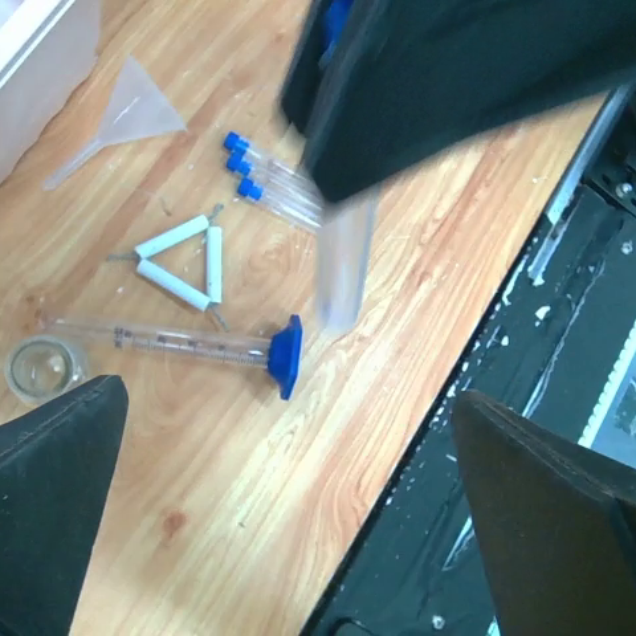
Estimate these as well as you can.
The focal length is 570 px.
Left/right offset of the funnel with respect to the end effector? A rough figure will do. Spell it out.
left eleven centimetres

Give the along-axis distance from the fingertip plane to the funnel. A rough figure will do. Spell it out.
twenty-eight centimetres

